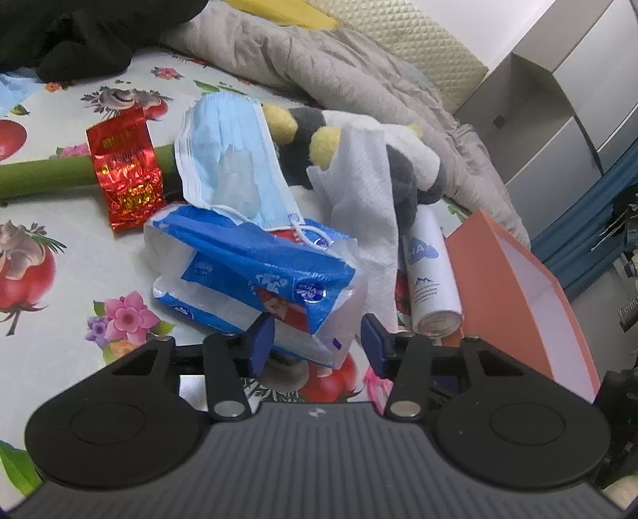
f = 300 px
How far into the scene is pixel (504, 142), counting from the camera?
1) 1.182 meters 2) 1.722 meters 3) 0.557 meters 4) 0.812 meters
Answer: 2)
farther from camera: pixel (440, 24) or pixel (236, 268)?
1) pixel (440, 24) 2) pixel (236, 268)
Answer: 1)
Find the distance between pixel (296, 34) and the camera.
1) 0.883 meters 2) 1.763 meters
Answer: 1)
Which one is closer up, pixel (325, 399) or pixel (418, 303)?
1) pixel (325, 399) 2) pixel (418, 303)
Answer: 1)
